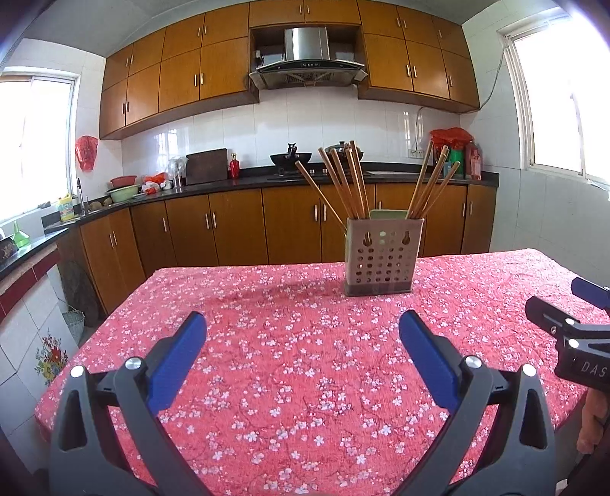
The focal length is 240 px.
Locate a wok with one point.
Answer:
[291, 157]

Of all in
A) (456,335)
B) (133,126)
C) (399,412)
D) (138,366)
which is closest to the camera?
(138,366)

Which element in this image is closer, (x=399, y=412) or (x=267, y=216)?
(x=399, y=412)

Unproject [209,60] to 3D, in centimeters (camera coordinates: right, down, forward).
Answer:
(-75.0, -149.6, 129.0)

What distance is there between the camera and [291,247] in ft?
5.300

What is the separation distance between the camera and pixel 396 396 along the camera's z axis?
7.99 inches

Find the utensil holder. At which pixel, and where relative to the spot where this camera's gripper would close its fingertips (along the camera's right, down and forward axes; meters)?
(384, 258), offset (0.137, -0.020, 0.251)

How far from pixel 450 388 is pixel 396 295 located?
360 millimetres

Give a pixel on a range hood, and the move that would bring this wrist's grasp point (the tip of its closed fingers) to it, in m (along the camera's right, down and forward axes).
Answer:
(307,67), offset (0.027, -1.330, 1.171)

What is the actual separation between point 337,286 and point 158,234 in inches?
65.28

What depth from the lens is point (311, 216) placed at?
1.541m

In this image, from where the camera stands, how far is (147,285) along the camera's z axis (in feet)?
1.445

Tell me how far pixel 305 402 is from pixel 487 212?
6.812 ft

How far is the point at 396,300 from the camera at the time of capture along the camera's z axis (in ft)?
1.257

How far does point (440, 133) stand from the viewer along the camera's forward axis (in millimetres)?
1719

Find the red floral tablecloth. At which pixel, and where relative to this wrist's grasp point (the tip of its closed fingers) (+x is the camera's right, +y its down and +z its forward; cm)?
(305,363), offset (0.3, 10.6, 13.6)

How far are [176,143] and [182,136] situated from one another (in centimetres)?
9.6

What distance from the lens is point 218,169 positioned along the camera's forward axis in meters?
1.893

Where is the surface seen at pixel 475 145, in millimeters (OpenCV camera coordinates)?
(1537, -930, 1528)

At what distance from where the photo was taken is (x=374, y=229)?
359mm

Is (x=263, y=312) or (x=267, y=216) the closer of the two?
(x=263, y=312)
